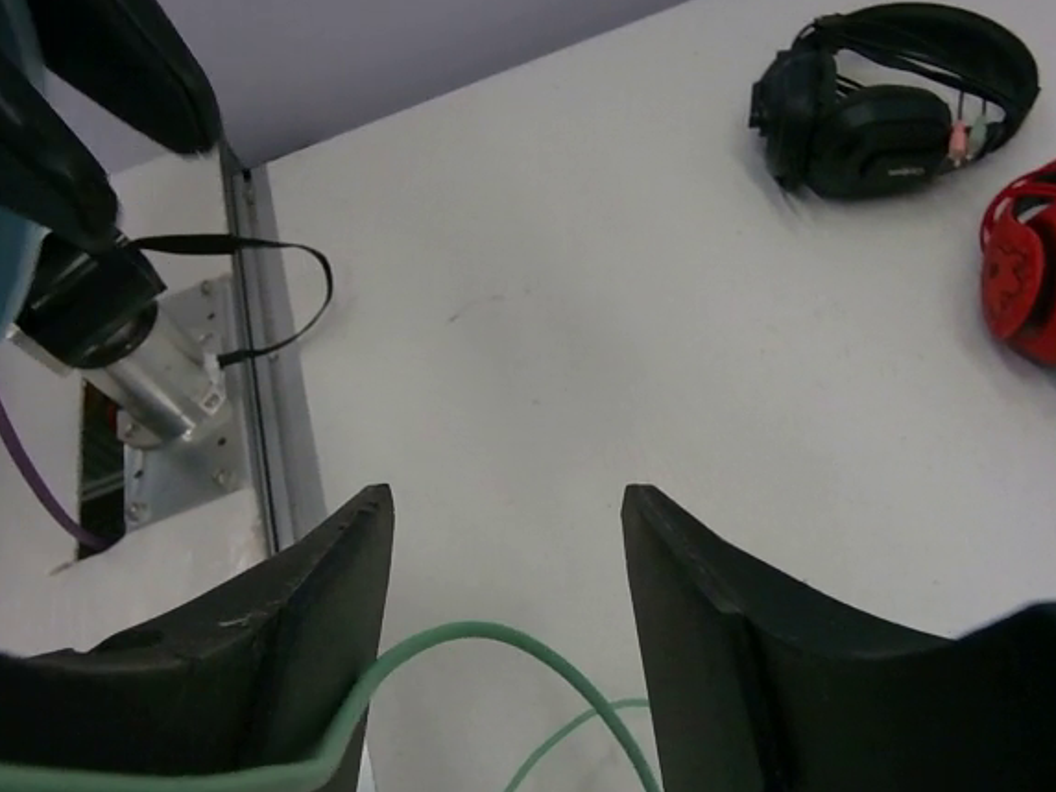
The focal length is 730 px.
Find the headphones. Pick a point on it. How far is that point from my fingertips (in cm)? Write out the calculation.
Where the fingertips would meet: at (507, 501), depth ≈ 14.9 cm
Headphones: at (842, 137), depth ≈ 45.0 cm
Forward = object depth - fingertip depth = 45.0 - 14.9 = 30.1 cm
Right of the fingertips ≈ 20.6 cm
Down from the fingertips ≈ -17.9 cm
Distance = sqrt(forward^2 + right^2 + down^2) = sqrt(30.1^2 + 20.6^2 + (-17.9)^2) = 40.6 cm
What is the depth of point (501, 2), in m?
0.660
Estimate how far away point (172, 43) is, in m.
0.096
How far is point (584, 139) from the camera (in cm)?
59.1
